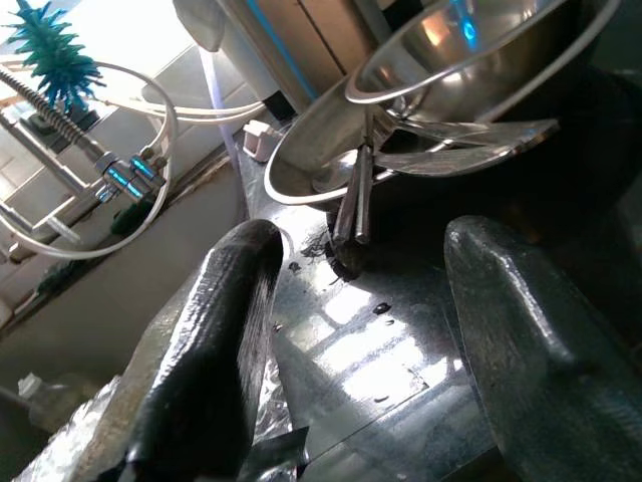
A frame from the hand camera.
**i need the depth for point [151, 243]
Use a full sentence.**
Point [151, 243] is at a depth of 55.0 cm.

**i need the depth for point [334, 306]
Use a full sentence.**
Point [334, 306] is at a depth of 17.5 cm.

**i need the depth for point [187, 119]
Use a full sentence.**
Point [187, 119] is at a depth of 47.0 cm.

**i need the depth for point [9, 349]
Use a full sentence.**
Point [9, 349] is at a depth of 57.4 cm.

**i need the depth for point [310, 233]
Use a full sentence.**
Point [310, 233] is at a depth of 23.5 cm.

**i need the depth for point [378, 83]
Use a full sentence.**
Point [378, 83] is at a depth of 23.3 cm.

